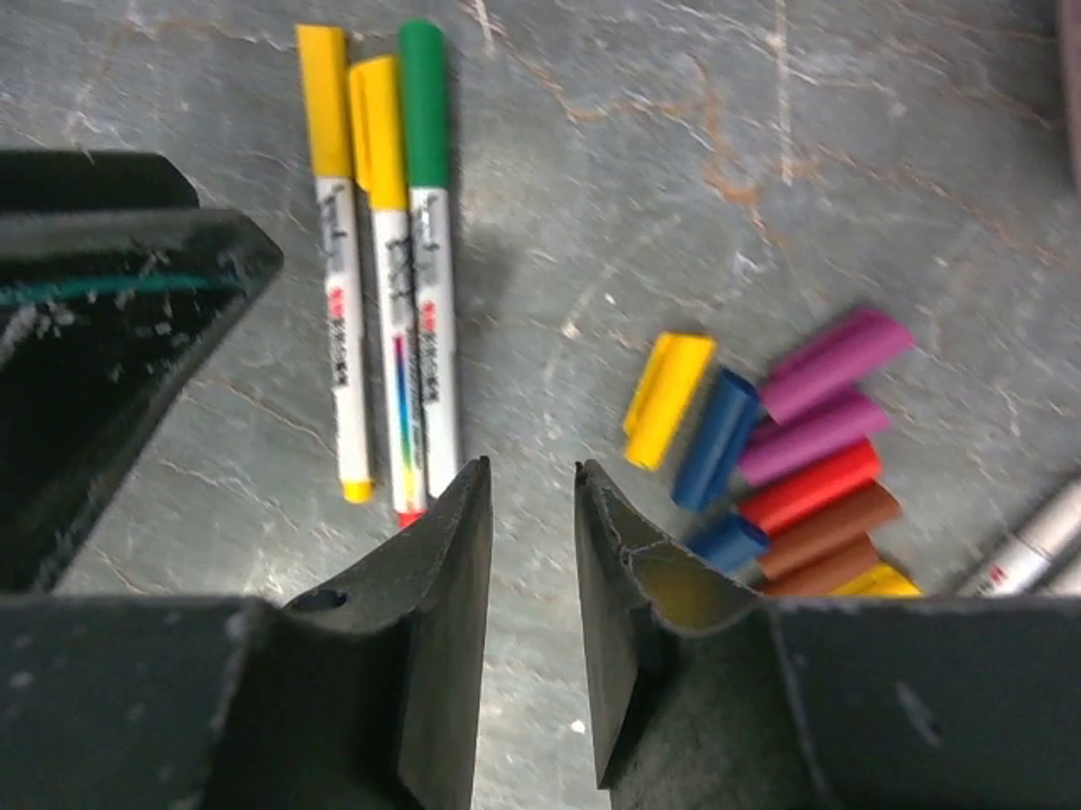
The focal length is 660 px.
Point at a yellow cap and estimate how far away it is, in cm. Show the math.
Location: (678, 363)
Edge pixels: (632, 461), (691, 334)
Size in the image = √((691 - 632)² + (461 - 334)²) = 140 px
True size ≈ 4.1 cm
Depth = focal length × true size / size in the image = 660 × 4.1 / 140 = 19.3 cm
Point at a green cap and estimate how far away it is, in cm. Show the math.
Location: (423, 54)
Edge pixels: (402, 105), (447, 102)
Size in the image = √((447 - 402)² + (105 - 102)²) = 45 px
True size ≈ 1.2 cm
Depth = focal length × true size / size in the image = 660 × 1.2 / 45 = 17.6 cm
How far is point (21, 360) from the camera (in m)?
0.089
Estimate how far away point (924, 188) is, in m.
0.173
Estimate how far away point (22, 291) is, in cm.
8.6
